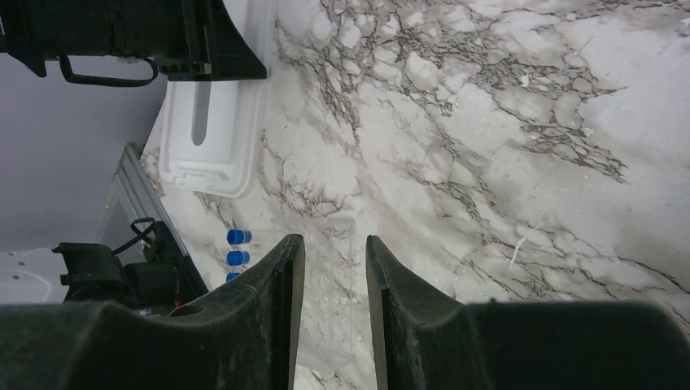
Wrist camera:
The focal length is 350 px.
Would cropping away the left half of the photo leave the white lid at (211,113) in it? No
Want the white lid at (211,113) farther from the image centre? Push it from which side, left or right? Right
